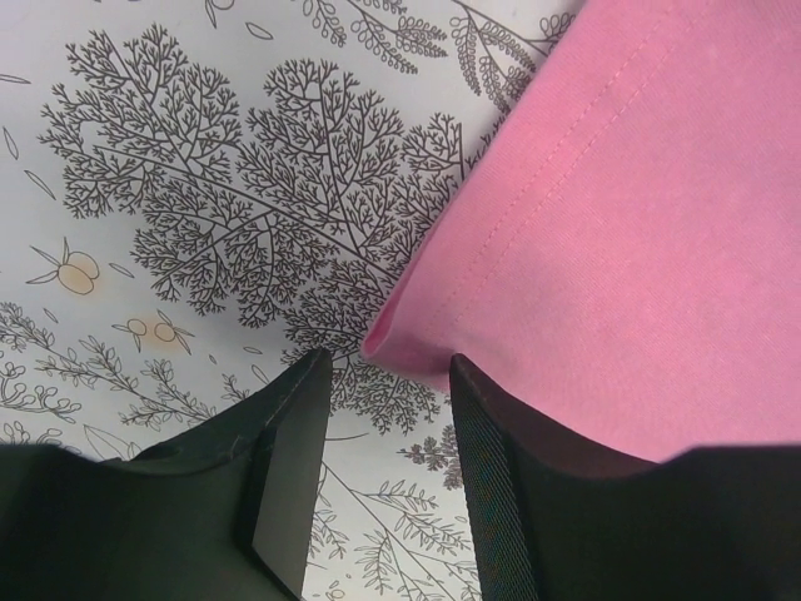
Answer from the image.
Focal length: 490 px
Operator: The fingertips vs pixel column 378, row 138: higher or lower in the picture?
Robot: lower
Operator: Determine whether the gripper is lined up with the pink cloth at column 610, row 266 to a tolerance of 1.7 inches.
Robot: no
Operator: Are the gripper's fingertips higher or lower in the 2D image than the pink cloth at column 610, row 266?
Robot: lower
